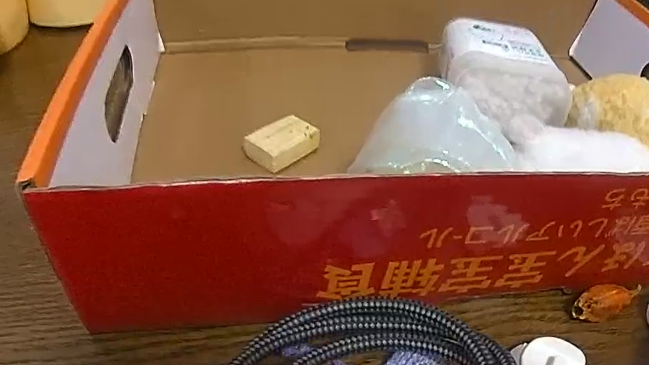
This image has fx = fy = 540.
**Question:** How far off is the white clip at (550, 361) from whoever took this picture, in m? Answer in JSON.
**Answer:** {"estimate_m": 0.178}

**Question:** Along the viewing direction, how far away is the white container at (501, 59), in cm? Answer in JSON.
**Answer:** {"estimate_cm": 26.1}

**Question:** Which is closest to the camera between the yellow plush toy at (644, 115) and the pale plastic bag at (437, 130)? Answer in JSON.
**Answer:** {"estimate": "pale plastic bag"}

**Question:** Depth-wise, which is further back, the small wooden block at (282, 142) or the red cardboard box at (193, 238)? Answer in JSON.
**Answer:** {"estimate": "small wooden block"}

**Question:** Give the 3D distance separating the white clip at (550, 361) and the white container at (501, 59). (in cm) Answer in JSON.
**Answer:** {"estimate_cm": 16.2}

